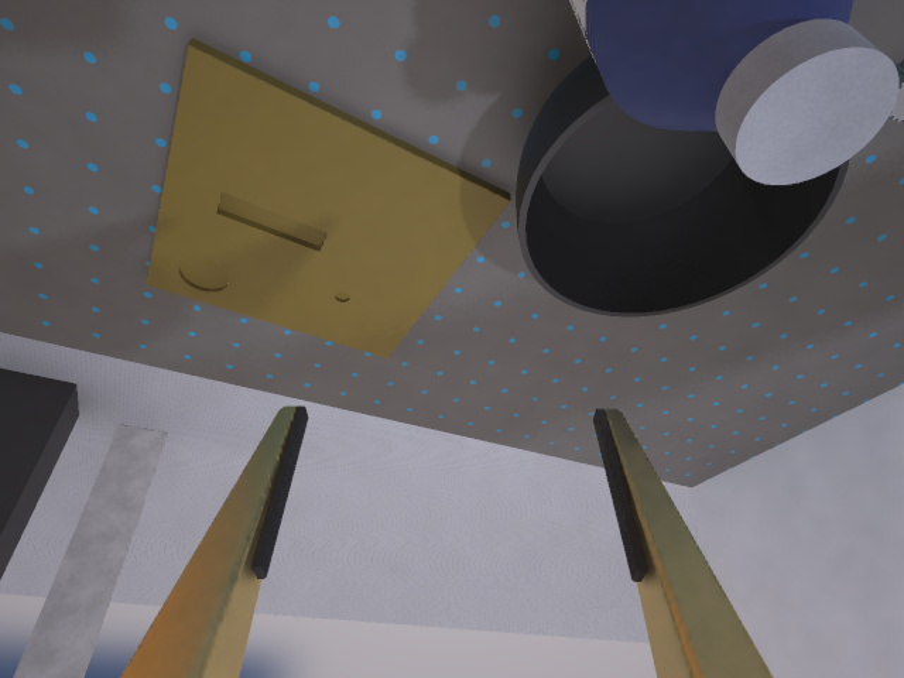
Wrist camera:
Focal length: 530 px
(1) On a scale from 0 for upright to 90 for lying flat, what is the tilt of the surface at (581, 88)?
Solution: 5 deg
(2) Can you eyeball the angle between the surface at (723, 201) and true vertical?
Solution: 23 deg
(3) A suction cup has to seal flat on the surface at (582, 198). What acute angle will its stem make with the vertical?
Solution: 0 deg
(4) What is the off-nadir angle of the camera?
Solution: 51 deg
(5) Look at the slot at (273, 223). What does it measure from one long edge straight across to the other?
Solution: 0.7 in
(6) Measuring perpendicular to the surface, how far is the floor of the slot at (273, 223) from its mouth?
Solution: 0.2 in
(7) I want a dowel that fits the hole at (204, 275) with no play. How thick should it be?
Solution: 1.3 in
